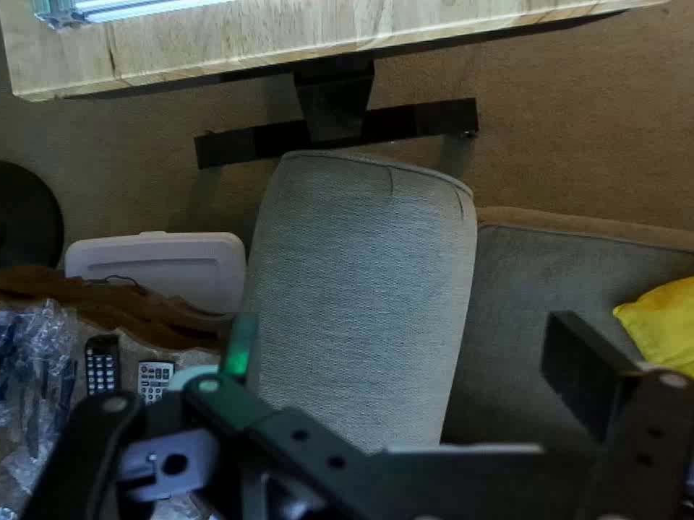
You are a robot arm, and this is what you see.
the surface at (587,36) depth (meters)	1.245
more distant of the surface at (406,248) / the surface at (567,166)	surface at (567,166)
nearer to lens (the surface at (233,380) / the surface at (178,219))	surface at (233,380)
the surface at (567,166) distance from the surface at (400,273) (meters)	0.831
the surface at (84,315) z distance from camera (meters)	0.743
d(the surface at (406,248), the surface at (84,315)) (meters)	0.479
